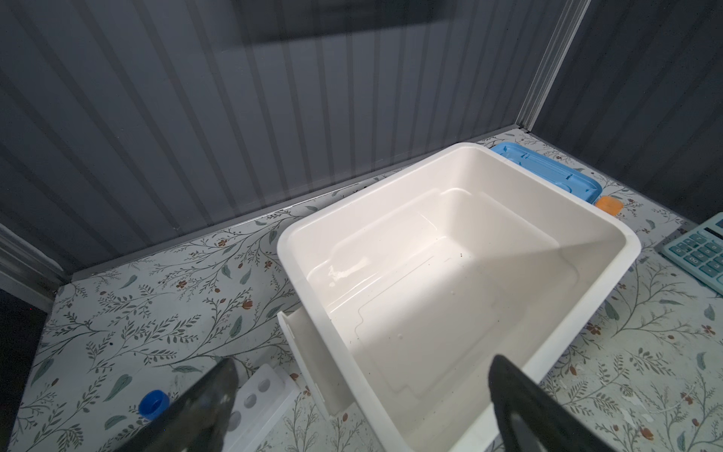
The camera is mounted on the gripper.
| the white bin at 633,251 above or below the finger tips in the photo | above |
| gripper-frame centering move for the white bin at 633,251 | right: 274 mm and down: 46 mm |
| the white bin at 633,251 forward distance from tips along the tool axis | 150 mm |
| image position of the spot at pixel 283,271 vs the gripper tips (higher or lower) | higher |
